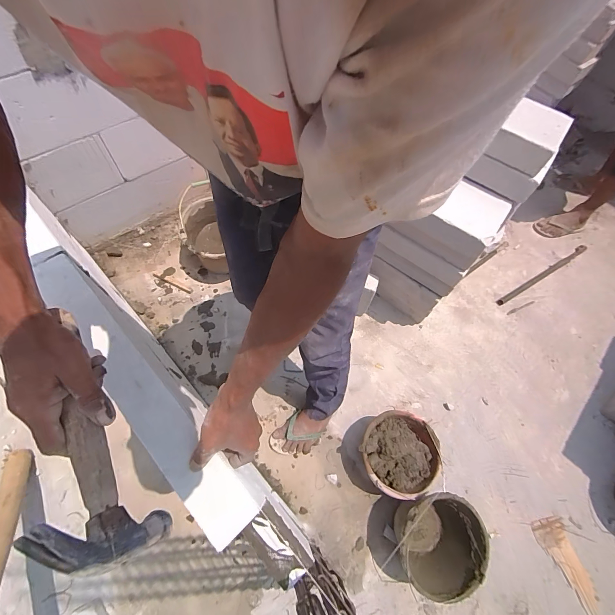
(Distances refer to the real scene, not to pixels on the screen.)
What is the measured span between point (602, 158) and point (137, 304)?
245.9cm

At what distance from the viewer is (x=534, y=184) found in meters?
0.832

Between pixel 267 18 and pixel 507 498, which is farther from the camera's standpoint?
pixel 507 498

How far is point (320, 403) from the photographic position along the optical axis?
37.95 inches

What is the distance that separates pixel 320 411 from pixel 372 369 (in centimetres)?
29.6

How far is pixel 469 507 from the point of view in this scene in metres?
0.836

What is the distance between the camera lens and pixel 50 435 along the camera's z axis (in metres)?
0.302

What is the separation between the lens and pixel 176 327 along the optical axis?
1216 mm

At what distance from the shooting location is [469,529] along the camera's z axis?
2.805 ft

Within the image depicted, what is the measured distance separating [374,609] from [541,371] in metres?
0.988

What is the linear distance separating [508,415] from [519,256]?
2.515ft

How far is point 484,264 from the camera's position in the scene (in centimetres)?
142.2

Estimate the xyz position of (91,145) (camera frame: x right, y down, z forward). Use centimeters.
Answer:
(-70.2, -52.3, 104.9)

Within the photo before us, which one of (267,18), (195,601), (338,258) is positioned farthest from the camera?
(195,601)

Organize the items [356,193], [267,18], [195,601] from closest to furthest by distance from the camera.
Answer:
[267,18]
[356,193]
[195,601]

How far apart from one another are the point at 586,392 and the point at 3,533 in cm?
185.0

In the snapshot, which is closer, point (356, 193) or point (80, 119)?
point (356, 193)

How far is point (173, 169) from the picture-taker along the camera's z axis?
4.457 ft

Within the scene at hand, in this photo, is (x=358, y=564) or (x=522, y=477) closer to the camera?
(x=358, y=564)

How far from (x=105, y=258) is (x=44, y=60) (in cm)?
66.0

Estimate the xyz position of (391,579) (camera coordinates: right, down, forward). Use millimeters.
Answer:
(245, 797, 888)

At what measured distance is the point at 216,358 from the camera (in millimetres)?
1169

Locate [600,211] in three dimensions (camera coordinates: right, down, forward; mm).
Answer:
(1450, -469, 1567)
